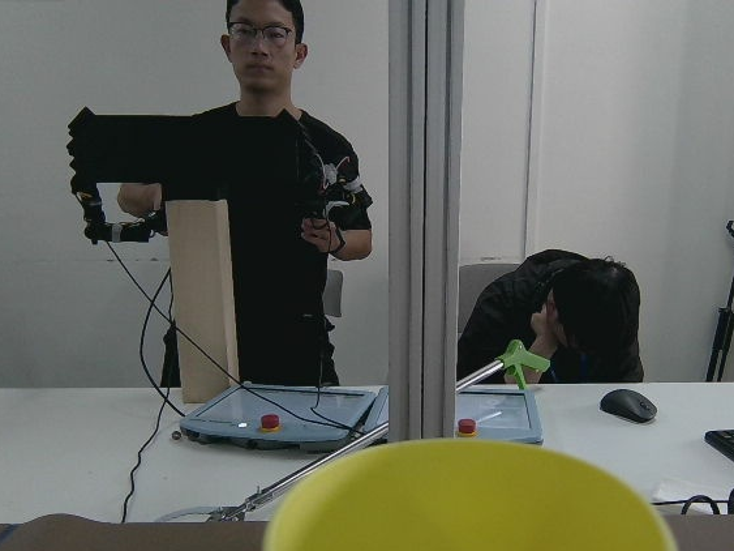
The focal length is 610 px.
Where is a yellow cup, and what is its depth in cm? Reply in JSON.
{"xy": [425, 532], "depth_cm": 14.3}
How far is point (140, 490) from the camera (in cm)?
86.9
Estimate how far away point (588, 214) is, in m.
2.46
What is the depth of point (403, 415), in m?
0.55
